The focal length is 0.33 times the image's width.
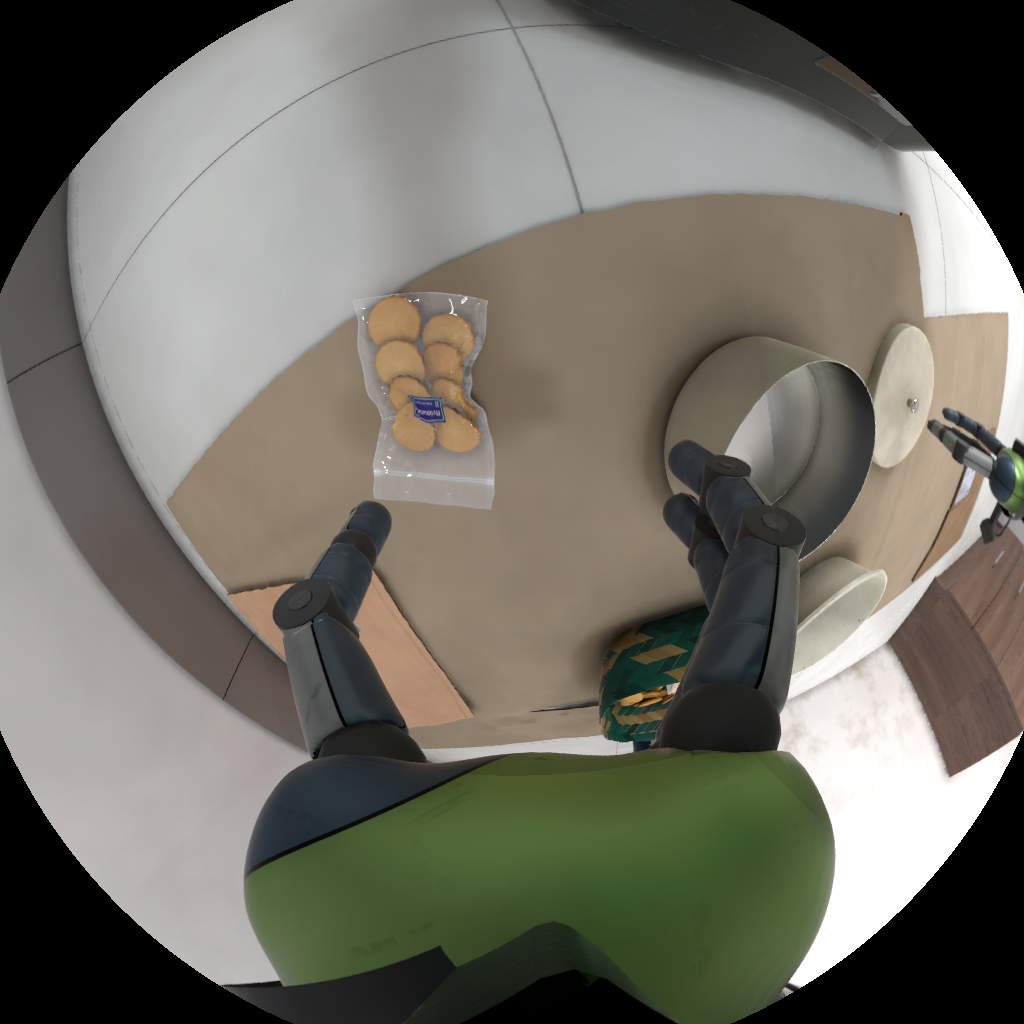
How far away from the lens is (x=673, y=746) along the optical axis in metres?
0.034

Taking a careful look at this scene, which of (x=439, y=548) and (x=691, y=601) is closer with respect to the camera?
(x=439, y=548)

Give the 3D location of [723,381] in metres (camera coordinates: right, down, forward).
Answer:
(0.148, -0.091, 0.190)

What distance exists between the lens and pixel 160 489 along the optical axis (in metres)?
0.287

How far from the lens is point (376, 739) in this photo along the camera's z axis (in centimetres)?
4.6

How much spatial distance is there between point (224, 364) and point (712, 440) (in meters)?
0.414

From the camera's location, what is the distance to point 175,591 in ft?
1.064

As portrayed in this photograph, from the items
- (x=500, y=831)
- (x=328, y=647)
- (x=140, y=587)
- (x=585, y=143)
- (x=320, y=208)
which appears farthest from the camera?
(x=140, y=587)

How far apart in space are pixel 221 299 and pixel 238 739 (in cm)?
64.9

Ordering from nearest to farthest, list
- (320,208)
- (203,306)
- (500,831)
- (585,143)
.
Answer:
(500,831) < (585,143) < (320,208) < (203,306)

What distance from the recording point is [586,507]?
0.999 feet

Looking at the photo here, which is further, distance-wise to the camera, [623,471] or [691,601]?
[691,601]

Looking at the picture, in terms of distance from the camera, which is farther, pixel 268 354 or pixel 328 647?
pixel 268 354

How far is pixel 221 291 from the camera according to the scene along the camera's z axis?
0.171m

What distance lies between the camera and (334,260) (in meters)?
0.177

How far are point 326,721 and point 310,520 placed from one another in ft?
1.059

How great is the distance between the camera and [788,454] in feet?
0.857

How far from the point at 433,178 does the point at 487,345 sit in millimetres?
140

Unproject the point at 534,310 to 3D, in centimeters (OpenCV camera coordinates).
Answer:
(1.6, -14.2, 20.7)

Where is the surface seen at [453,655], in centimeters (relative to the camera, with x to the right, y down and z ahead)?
(-8.6, 21.0, 45.6)

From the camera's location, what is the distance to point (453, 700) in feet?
1.766

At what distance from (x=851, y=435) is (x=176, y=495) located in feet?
2.543

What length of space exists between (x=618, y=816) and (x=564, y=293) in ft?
0.838
